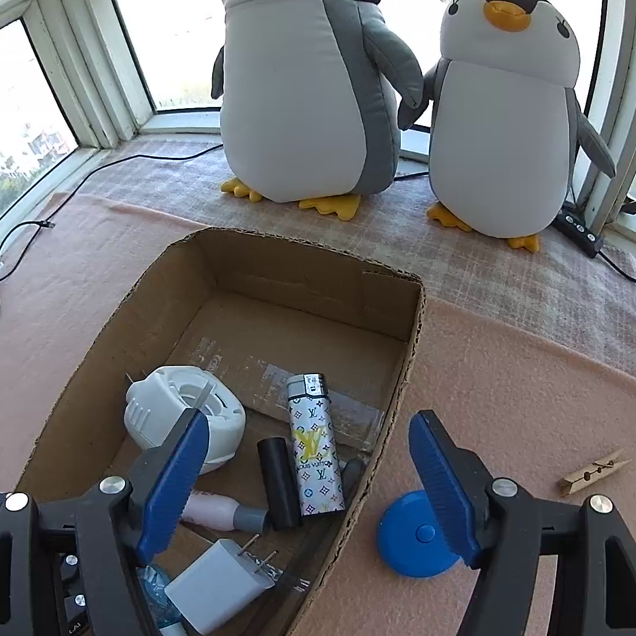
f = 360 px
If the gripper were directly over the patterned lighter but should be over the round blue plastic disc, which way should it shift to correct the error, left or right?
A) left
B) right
B
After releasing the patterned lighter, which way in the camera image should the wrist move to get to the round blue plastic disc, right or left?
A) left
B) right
B
